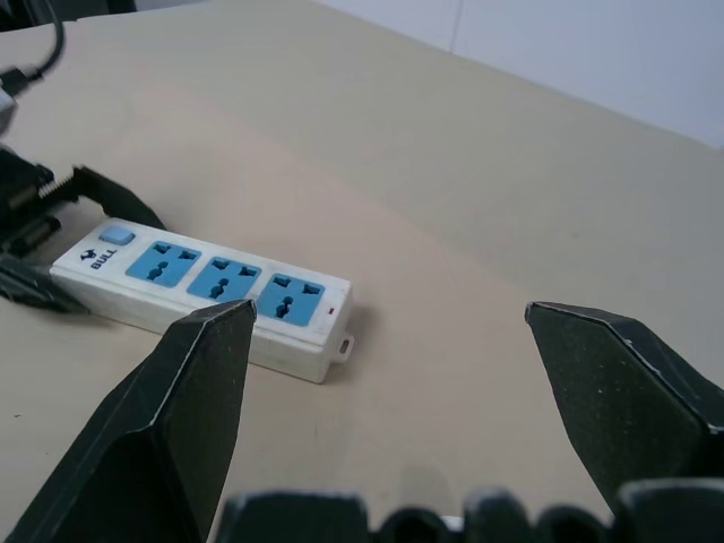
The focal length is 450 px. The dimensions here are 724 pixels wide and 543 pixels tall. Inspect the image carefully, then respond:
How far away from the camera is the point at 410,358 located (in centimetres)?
26.7

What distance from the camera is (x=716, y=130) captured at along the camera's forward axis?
49.4cm

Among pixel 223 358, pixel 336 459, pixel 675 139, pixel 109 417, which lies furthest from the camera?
pixel 675 139

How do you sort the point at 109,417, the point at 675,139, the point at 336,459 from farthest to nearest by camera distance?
the point at 675,139
the point at 336,459
the point at 109,417

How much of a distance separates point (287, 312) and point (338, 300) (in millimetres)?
30

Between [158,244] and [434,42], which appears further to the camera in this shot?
[434,42]

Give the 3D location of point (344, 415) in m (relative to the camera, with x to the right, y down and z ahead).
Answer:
(-0.006, 0.077, 0.237)

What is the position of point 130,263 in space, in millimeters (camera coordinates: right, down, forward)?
(-133, -4, 264)

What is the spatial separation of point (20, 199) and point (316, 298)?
0.19 metres

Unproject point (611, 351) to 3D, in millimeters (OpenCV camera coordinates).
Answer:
(42, 13, 72)

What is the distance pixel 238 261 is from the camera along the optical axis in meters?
0.27

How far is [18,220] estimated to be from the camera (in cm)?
27.4

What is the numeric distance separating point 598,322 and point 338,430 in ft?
0.59

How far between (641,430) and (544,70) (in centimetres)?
64.0

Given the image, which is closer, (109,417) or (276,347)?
(109,417)

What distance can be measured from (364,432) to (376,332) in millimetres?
66

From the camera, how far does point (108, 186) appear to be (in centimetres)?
30.0

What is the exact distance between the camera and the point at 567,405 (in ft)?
0.28

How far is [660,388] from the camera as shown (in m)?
0.06

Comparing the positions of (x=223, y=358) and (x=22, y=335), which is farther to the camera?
(x=22, y=335)

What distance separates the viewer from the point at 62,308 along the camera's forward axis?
26.5 cm

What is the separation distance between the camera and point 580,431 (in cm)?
8.2
